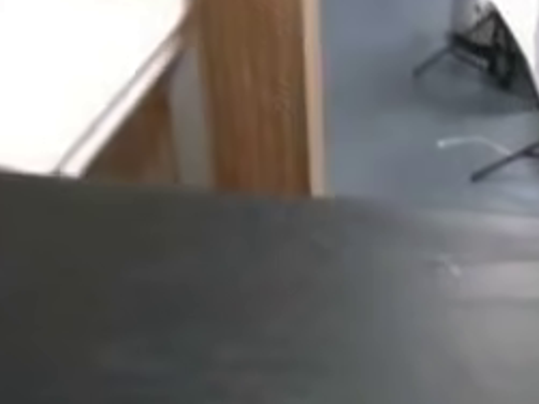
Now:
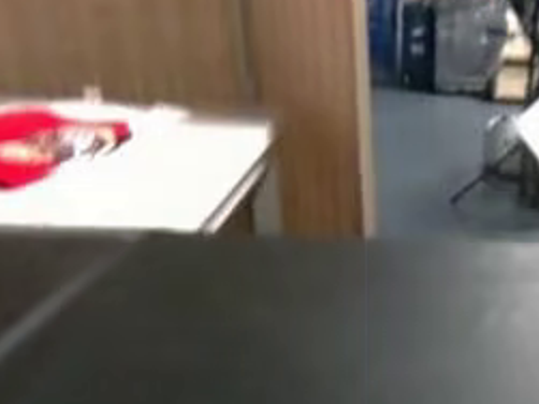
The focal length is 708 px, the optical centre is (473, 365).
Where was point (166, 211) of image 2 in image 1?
[14, 122]
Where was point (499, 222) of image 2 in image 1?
[465, 103]
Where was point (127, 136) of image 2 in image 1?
out of view
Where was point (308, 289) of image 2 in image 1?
[207, 294]
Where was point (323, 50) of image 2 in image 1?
out of view
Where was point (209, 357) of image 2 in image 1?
out of view
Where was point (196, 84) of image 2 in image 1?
out of view
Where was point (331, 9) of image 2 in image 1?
out of view
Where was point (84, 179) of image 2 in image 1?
out of view
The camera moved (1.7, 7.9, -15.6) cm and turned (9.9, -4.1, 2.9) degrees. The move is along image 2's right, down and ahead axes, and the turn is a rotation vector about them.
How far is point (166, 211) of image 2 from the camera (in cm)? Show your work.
In image 1: (14, 122)
Lens distortion: small
Without the rotation = (14, 122) rotated by (-9.9, 4.1, -2.9) degrees = (91, 279)
Parallax in x = 91 - 166 = -75 px
Pixels from centre = 91 - 473 = -382 px
Depth = (focal length * move right - pixels from centre * move ahead) / parallax = (708 * 1.7 - (-382) * (-15.6)) / (-75) = (1203.6 - 5959.2) / (-75) = -4755.6 / (-75) = 63.4 cm
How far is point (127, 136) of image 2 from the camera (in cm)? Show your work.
In image 1: out of view, so can't triangulate
Depth by eye ≈ 79.7 cm
